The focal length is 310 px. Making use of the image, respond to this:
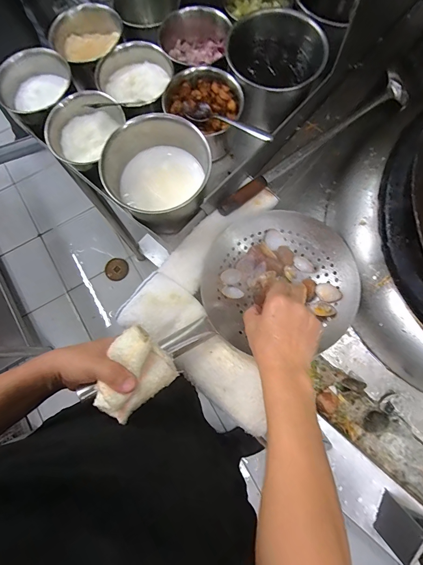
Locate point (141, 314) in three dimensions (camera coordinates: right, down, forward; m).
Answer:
(-0.107, 0.048, 0.480)

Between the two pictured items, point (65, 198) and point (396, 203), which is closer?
point (396, 203)

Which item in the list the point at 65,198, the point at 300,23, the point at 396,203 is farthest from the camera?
the point at 65,198

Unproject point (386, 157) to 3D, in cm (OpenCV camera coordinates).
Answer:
(27.0, -19.2, 48.3)

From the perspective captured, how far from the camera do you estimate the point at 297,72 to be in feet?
1.752

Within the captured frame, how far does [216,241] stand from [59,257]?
1057 mm

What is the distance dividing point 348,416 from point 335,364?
81mm

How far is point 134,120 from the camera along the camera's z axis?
46.0cm

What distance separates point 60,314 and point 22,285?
8.04 inches

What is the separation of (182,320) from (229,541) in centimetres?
29.6

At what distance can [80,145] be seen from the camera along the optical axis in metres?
0.526

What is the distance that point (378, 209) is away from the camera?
46.2 cm

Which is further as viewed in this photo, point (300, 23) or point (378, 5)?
point (378, 5)

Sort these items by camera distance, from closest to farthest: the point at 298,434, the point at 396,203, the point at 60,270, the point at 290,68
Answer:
the point at 298,434
the point at 396,203
the point at 290,68
the point at 60,270

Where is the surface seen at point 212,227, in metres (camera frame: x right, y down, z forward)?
(0.002, -0.091, 0.519)

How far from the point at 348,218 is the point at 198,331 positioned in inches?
11.73

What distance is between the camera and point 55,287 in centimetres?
131.8

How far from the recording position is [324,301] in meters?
0.498

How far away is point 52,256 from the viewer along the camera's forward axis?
1338 mm

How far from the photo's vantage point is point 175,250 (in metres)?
0.515

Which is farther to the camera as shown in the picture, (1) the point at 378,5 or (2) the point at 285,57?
(1) the point at 378,5

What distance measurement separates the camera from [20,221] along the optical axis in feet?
5.162

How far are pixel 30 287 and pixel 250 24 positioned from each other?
4.077ft
